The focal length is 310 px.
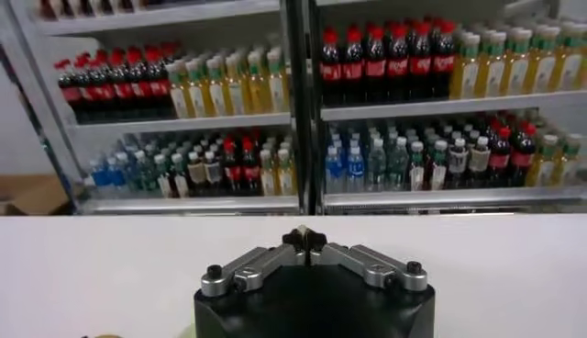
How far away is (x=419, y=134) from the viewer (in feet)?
3.910

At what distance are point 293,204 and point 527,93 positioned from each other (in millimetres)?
863

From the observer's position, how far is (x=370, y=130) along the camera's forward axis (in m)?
1.182

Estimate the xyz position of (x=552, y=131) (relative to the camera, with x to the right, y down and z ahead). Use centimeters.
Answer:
(88.6, -14.1, 104.4)

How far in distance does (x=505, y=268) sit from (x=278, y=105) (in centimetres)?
87.7

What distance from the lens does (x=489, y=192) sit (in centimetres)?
105.1

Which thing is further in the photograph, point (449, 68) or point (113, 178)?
point (113, 178)

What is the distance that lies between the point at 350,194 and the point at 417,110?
1.209 ft

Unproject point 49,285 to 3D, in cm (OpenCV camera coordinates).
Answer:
(-27.1, 12.3, 33.0)

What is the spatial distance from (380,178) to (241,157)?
0.530 m

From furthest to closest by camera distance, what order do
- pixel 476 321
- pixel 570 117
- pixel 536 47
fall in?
pixel 570 117
pixel 536 47
pixel 476 321

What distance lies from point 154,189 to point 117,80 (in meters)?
0.445

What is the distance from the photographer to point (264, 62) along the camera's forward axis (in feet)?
3.442

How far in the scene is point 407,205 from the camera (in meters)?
1.070

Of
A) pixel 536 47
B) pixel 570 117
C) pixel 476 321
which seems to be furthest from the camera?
pixel 570 117

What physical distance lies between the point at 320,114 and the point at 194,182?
585mm

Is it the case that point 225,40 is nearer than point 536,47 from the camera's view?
No

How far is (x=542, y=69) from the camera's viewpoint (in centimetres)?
92.8

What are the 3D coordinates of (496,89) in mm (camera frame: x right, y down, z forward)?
(643, -266, 970)

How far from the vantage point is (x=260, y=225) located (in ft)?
1.269

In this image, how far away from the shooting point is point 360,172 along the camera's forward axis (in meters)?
1.118

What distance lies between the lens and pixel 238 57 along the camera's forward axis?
1055 millimetres

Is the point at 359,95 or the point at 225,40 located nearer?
the point at 359,95
